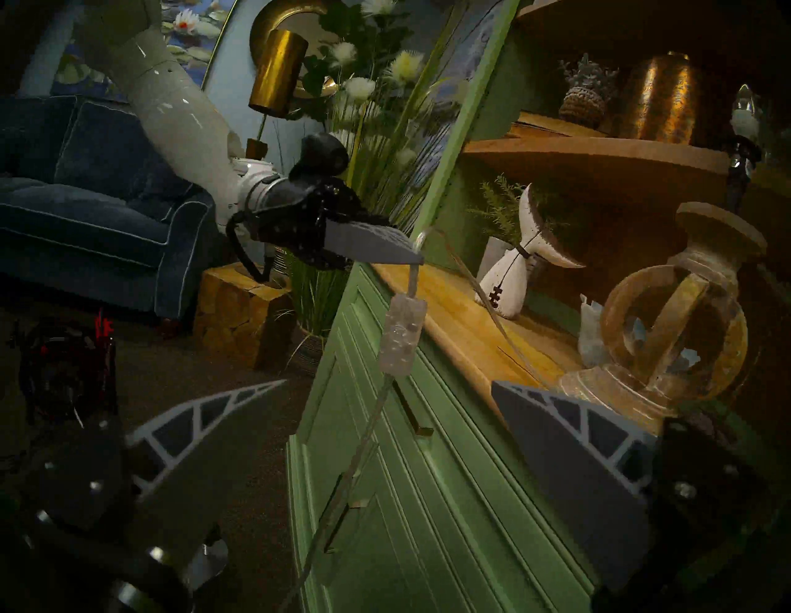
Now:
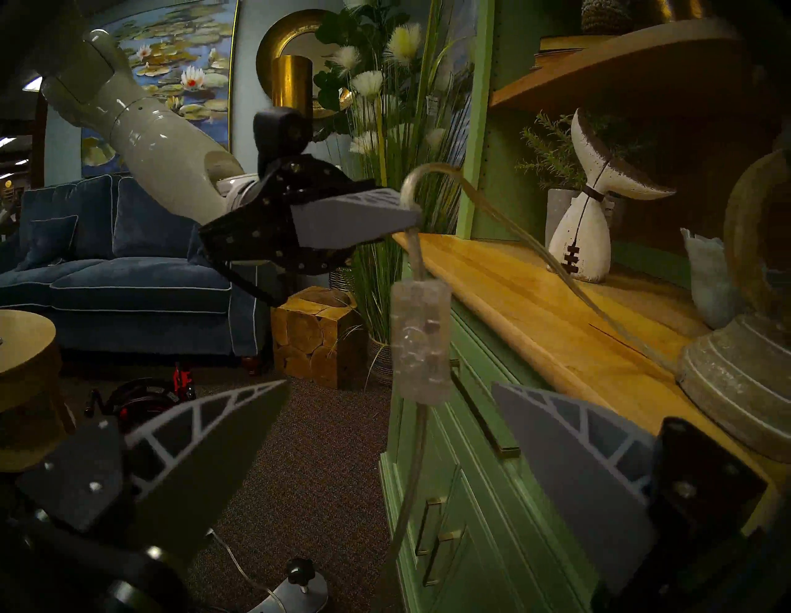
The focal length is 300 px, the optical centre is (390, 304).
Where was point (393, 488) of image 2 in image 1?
[299, 467]
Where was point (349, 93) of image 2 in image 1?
[333, 83]
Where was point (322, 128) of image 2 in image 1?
[298, 109]
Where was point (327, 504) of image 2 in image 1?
hidden
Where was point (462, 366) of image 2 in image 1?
hidden
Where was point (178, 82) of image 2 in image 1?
[171, 21]
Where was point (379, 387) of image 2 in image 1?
[297, 374]
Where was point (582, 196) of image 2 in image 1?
[515, 251]
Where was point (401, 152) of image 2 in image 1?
[372, 160]
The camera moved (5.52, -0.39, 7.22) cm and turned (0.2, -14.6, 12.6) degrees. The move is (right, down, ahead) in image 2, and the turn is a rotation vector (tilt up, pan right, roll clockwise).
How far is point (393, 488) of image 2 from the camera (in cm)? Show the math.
Same point in image 1: (299, 467)
Lens distortion: too large to triangulate
Depth ~ 83.8 cm
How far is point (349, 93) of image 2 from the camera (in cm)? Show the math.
Same point in image 1: (333, 83)
Lens distortion: too large to triangulate
Depth ~ 168.0 cm
